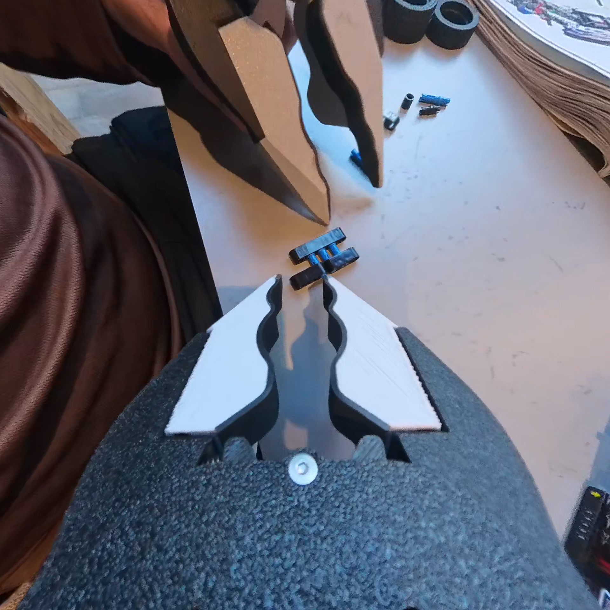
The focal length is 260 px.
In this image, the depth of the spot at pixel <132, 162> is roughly 0.272m.
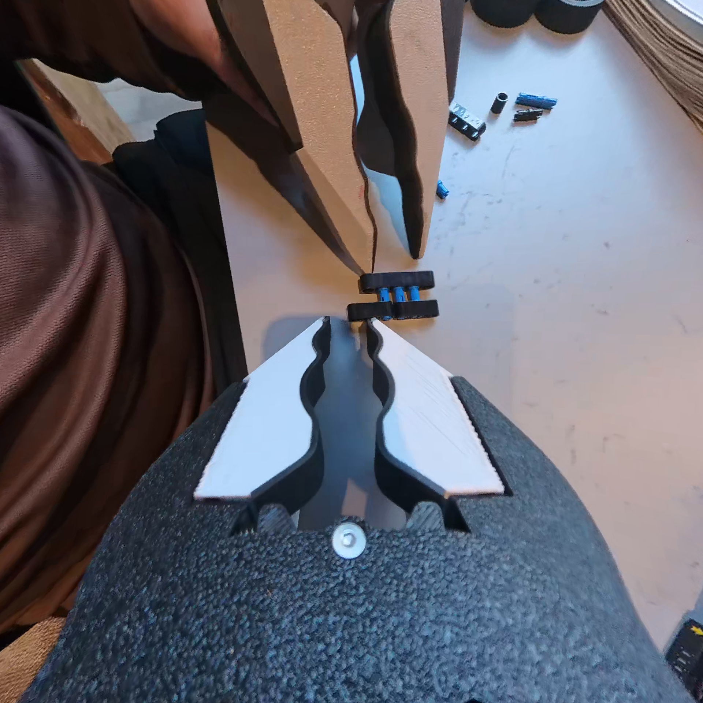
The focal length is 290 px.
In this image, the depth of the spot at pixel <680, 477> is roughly 0.142m.
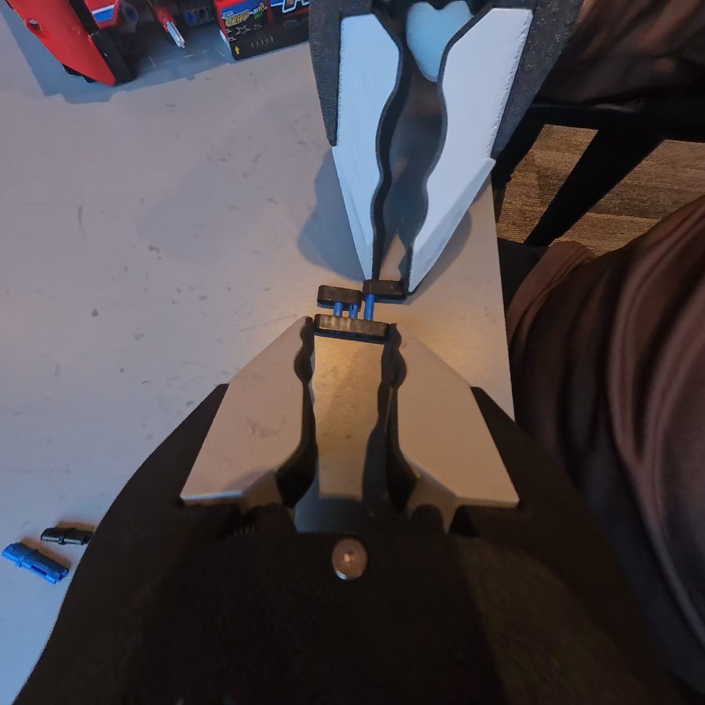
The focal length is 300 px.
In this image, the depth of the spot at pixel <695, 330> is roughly 0.147m.
